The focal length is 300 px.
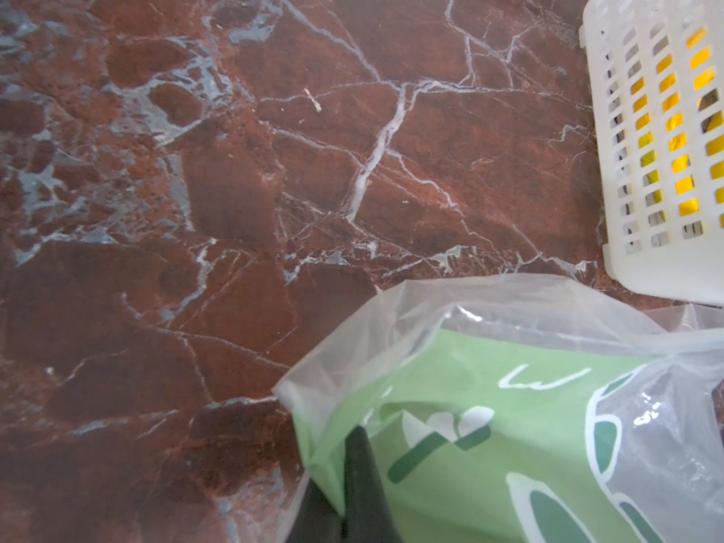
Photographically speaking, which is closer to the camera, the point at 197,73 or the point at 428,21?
the point at 197,73

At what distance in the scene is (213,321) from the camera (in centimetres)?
11.4

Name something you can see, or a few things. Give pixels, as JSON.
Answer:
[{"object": "bag", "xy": [501, 422]}]

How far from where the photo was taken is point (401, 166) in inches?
6.14

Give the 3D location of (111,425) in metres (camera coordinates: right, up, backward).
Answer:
(-0.084, -0.048, -0.098)

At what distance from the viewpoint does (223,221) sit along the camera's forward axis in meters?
0.121

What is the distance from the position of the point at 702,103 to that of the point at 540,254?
0.300ft

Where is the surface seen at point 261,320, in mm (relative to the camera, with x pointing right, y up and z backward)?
(-40, -18, -120)

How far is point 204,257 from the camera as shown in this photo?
11.6 centimetres

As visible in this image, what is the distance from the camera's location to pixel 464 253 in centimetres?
16.1

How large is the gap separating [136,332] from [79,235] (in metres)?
0.038

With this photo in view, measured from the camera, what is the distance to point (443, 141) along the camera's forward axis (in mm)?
168

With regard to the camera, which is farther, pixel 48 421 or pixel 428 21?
pixel 428 21

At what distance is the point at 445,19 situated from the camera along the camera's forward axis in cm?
18.5

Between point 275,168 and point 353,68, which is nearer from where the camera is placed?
point 275,168

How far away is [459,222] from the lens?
0.163 meters

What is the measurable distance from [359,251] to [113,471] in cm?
11.6

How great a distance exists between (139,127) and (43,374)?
8.9 cm
